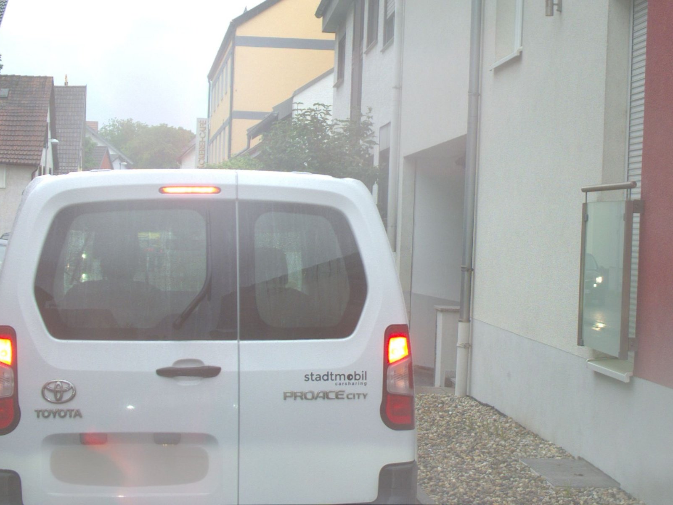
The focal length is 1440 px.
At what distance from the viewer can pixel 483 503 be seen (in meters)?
8.46

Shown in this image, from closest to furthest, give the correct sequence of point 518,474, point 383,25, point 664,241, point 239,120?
point 664,241 → point 518,474 → point 383,25 → point 239,120

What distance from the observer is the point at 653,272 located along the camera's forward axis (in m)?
8.54

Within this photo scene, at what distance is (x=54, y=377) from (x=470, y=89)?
10303 millimetres

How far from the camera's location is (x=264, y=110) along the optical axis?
178 feet

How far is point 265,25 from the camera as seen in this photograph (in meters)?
54.2

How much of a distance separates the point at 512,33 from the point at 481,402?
3.42 m

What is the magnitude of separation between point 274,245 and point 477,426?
659 centimetres

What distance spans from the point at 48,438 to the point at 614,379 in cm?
460

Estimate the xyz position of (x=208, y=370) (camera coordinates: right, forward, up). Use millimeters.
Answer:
(-487, 5479, -447)

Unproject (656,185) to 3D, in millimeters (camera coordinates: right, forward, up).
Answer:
(1877, 8448, 390)

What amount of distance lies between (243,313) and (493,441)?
5.78 m

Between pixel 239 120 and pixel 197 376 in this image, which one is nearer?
pixel 197 376

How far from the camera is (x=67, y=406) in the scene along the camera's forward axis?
5409mm

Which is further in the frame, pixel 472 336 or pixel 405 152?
pixel 405 152

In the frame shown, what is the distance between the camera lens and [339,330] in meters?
5.66

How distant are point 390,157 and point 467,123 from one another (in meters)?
7.31

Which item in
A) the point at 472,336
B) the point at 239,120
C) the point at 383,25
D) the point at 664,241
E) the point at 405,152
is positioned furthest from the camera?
the point at 239,120

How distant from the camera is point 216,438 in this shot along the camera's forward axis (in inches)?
215

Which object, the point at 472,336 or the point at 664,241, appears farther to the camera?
the point at 472,336

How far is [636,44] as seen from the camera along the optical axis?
30.8 feet

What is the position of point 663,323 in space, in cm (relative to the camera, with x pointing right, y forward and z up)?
(186, 817, -40)

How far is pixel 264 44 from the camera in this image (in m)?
54.2
